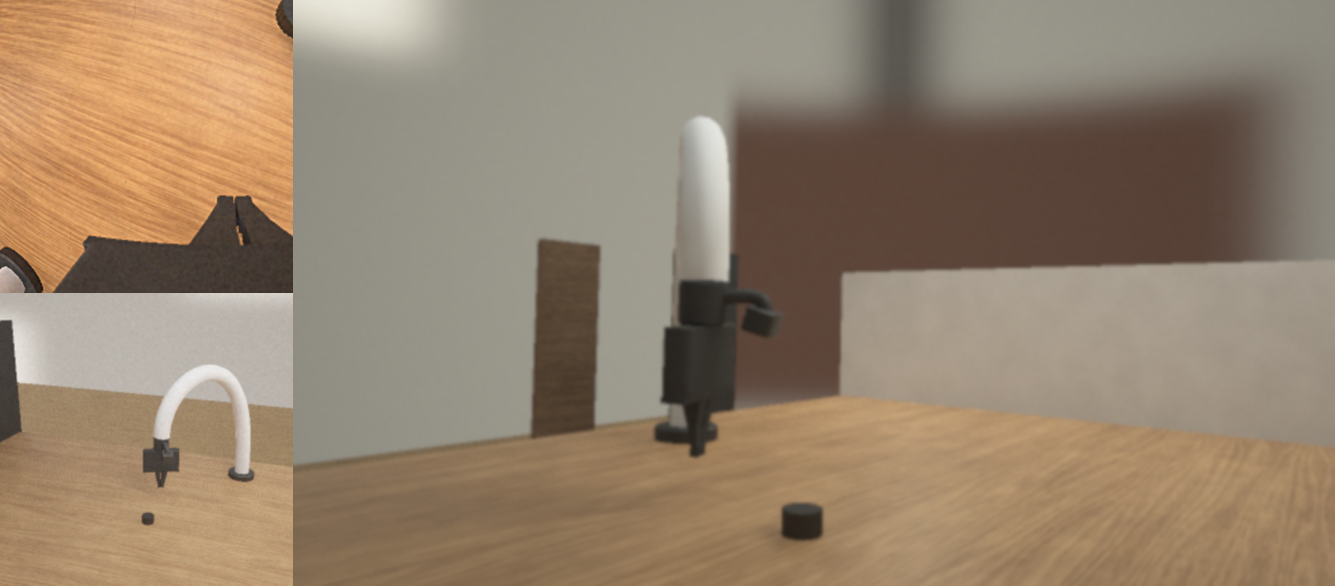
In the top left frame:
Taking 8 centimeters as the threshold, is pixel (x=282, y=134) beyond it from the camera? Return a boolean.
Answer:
True
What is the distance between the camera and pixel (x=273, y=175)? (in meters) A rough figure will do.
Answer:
Looks like 0.14 meters.
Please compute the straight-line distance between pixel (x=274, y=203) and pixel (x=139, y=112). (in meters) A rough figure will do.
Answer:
Roughly 0.12 meters.
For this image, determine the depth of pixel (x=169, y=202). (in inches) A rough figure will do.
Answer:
About 7 inches from the camera.
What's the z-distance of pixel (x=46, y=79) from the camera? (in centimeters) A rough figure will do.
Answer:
The depth is 19 centimeters.
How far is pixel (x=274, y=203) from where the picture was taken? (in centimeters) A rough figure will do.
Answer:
I'd say 15 centimeters.
